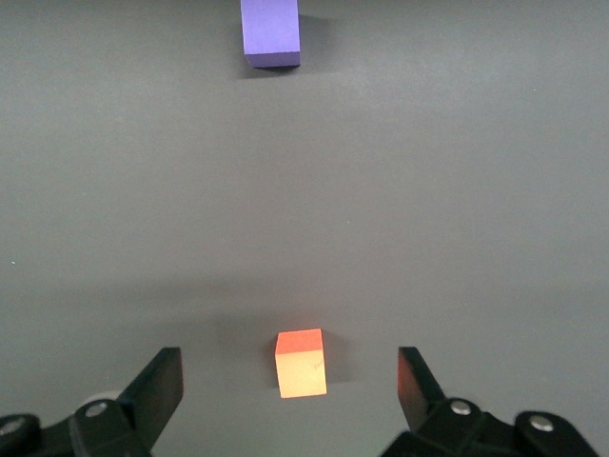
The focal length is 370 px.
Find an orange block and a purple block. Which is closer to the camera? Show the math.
Orange block: at (302, 364), depth ≈ 46.9 cm
Purple block: at (271, 32), depth ≈ 39.8 cm
Comparison: 39.8 < 46.9
Closer: purple block
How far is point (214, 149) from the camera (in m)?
0.48
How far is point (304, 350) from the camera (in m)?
0.47
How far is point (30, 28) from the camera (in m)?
0.45
